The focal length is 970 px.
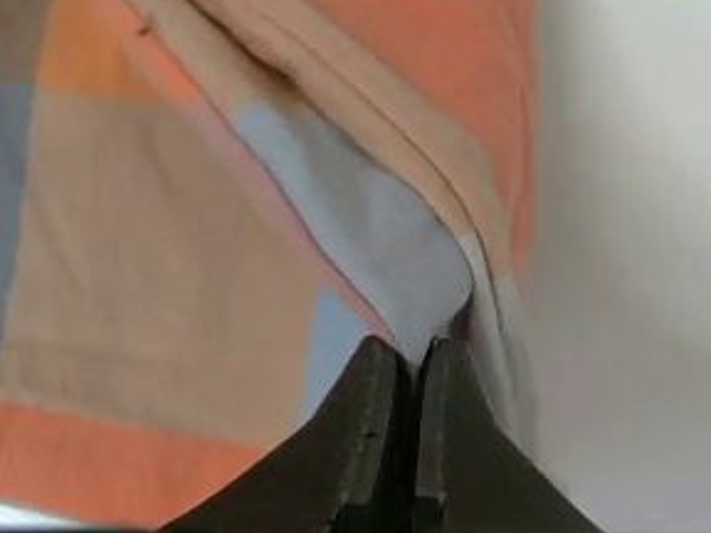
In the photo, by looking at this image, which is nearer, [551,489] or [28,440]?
[551,489]

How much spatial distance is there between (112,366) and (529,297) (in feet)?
0.448

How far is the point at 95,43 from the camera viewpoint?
1.081 feet

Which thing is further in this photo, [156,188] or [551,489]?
[156,188]

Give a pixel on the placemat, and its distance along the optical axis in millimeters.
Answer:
(16, 144), 333 millimeters

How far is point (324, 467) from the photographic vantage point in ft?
0.309

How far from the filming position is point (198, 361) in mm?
320

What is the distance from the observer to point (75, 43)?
1.086 ft

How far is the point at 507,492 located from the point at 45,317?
10.43 inches

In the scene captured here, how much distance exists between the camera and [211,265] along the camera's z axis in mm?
322

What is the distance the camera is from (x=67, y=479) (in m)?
0.322

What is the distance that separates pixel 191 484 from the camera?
0.316 meters

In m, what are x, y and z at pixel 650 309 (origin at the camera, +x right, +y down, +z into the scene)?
(0.096, 0.014, 0.307)

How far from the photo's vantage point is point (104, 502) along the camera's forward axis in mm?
321

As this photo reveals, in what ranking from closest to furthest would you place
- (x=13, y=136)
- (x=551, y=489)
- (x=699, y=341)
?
(x=551, y=489) < (x=699, y=341) < (x=13, y=136)

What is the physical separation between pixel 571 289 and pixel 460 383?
0.198m

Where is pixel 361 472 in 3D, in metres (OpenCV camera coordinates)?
(0.001, 0.019, 0.093)

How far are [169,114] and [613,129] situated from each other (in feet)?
0.479
